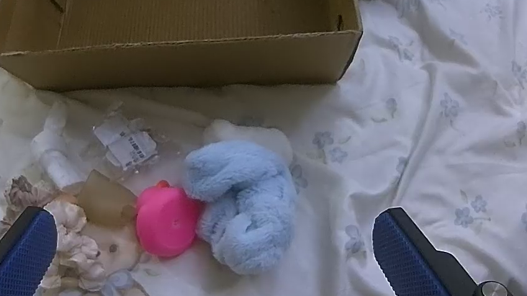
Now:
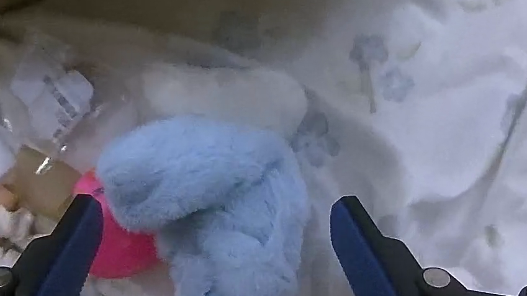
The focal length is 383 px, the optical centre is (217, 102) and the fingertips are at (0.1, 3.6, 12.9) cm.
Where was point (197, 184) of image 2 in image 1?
[247, 166]
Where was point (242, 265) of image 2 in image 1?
[271, 207]
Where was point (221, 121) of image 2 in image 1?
[257, 144]
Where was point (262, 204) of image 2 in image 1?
[277, 186]
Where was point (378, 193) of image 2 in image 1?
[331, 200]
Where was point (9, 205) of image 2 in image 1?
[75, 203]
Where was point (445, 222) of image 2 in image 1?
[370, 216]
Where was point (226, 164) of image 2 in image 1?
[261, 160]
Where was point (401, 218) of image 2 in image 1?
[344, 209]
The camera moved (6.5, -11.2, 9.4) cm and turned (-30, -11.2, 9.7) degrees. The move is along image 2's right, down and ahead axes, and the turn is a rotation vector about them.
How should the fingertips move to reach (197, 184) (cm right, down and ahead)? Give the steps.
In image 1: (247, 166)
Lens distortion: small
Without the rotation = (247, 166) rotated by (30, 11.2, -9.7) degrees = (323, -56)
Shift in y = -56 - 184 = -240 px
Pixels from centre = -56 - 102 = -158 px
Depth = (focal length * move down - pixels from centre * move ahead) / shift = (383 * (-11.2) - (-158) * 9.4) / (-240) = (-4289.6 - (-1485.2)) / (-240) = -2804.4 / (-240) = 11.7 cm
Right of the camera = (x - centre x) * depth / focal length = (197 - 217) * 11.7 / 383 = -0.6 cm
Down from the camera = (y - centre y) * depth / focal length = (184 - 102) * 11.7 / 383 = 2.5 cm
Offset = (right, down, depth) - fingertips = (-0.6, 2.5, 11.7) - (0.1, 3.6, 12.9) = (-0.7, -1.1, -1.2) cm
Between the fingers? maybe
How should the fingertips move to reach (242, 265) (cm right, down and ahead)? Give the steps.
In image 1: (271, 207)
Lens distortion: large, but it has little effect on this depth
Without the rotation = (271, 207) rotated by (30, 11.2, -9.7) degrees = (353, -16)
Shift in y = -16 - 265 = -281 px
Pixels from centre = -16 - 102 = -118 px
Depth = (focal length * move down - pixels from centre * move ahead) / shift = (383 * (-11.2) - (-118) * 9.4) / (-281) = (-4289.6 - (-1109.2)) / (-281) = -3180.4 / (-281) = 11.3 cm
Right of the camera ~ 0.8 cm
Down from the camera ~ 5.2 cm
Offset = (right, down, depth) - fingertips = (0.8, 5.2, 11.3) - (0.1, 3.6, 12.9) = (0.7, 1.6, -1.6) cm
Between the fingers? maybe
